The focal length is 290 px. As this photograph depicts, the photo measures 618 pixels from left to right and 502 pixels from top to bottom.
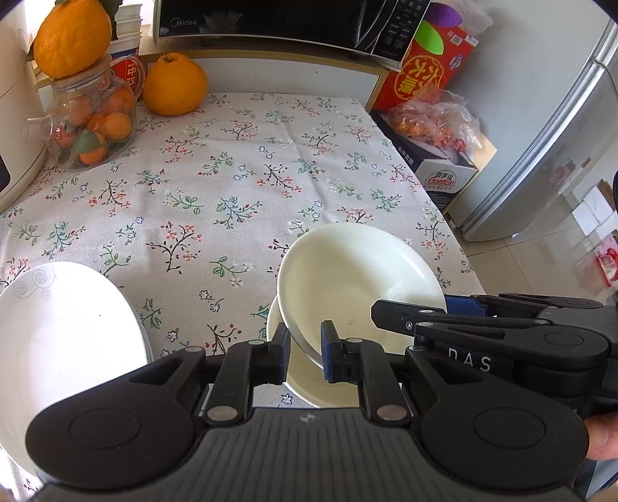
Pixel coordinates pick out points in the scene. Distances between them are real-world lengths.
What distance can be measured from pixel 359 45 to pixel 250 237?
40.4cm

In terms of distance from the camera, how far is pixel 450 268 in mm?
339

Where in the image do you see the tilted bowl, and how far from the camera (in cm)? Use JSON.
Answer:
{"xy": [359, 278], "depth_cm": 18.9}

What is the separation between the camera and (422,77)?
0.63 metres

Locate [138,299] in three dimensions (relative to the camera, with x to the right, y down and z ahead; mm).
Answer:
(-147, 32, 219)

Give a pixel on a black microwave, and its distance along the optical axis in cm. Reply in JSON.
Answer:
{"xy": [270, 19], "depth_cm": 32.1}

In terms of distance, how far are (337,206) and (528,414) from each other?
315 millimetres

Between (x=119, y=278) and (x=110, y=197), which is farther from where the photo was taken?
(x=110, y=197)

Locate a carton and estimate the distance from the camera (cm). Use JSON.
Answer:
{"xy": [436, 170], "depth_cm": 67.1}

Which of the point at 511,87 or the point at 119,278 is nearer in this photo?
the point at 119,278

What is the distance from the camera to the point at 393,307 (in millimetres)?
158

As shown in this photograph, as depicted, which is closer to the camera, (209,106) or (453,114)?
(209,106)

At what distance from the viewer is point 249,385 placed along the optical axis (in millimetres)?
74

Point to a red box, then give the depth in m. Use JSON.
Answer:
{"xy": [429, 73], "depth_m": 0.616}

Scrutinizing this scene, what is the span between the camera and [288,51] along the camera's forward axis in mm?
425

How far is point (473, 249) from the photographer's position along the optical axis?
87.1cm

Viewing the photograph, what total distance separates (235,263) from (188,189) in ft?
0.36

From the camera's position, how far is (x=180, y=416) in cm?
5.5

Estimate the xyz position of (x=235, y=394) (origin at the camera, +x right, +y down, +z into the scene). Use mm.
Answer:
(-18, 34, 67)

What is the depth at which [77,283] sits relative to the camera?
17.4 centimetres

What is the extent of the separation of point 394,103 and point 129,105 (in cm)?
69.1

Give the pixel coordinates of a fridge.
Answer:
[559,135]
